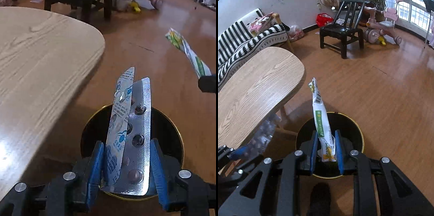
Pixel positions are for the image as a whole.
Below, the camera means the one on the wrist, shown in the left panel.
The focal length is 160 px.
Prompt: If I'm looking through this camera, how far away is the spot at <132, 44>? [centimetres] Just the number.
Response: 100.7

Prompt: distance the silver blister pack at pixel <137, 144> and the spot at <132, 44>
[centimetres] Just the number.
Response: 100.4

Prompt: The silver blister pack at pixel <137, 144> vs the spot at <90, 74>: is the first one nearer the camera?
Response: Yes.

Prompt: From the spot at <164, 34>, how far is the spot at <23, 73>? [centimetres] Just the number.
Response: 121.8

